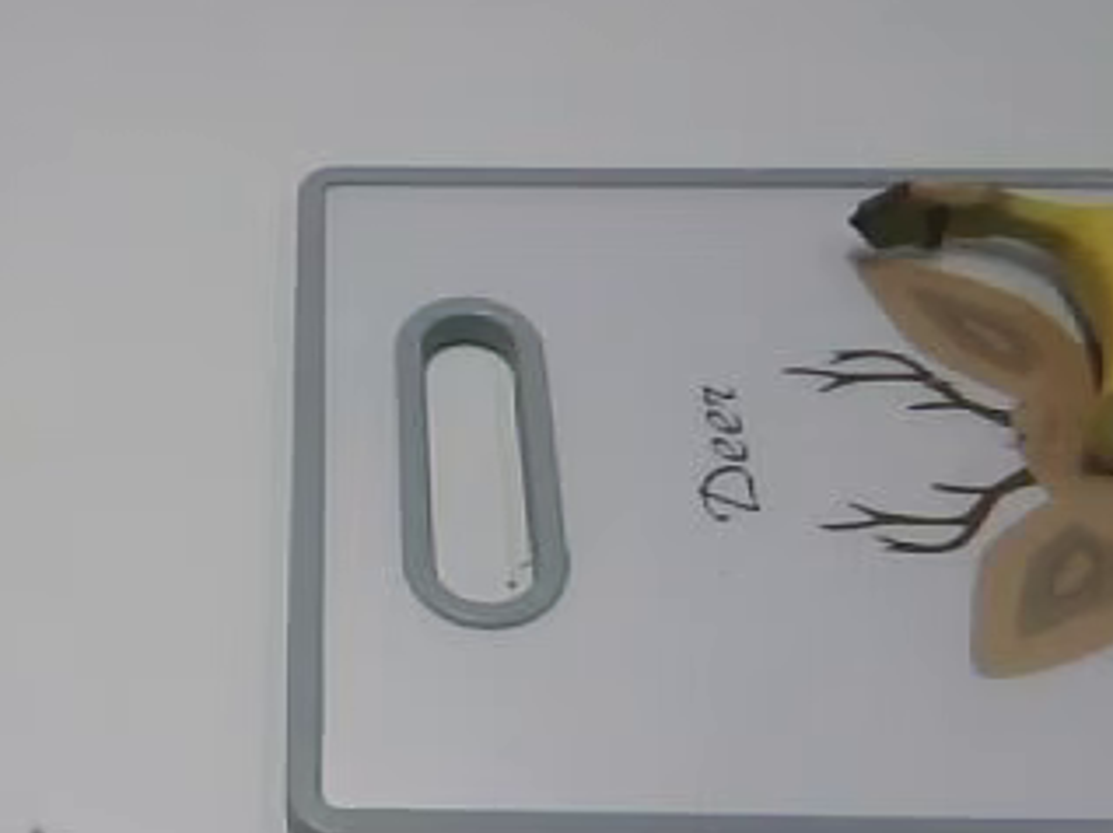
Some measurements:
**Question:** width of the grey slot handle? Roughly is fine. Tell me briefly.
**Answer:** Approximately 39mm.

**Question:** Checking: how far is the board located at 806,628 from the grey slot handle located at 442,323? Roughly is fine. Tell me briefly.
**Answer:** roughly 131mm

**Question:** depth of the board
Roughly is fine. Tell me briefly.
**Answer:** That's 407mm.

